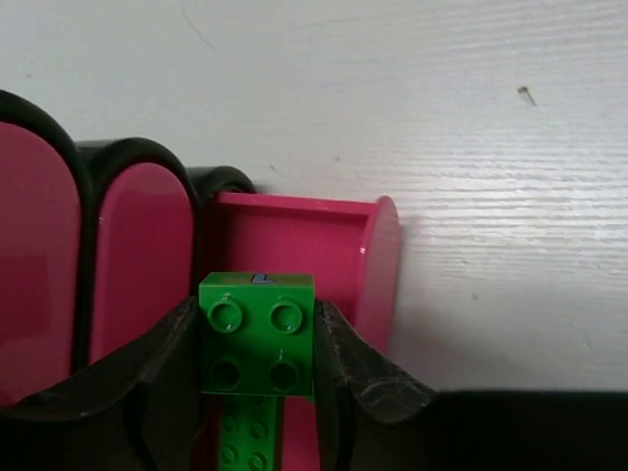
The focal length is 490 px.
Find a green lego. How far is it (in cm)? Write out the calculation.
Location: (251, 419)
Edge pixels: (220, 450), (278, 453)
Size in the image = √((278 − 220)² + (453 − 450)²) = 58 px
Real size ≈ 3.0 cm
Depth = focal length × real size / size in the image = 490 × 3.0 / 58 = 25.3 cm
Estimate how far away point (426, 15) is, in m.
0.23
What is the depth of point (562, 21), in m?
0.21
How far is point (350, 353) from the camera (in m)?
0.10
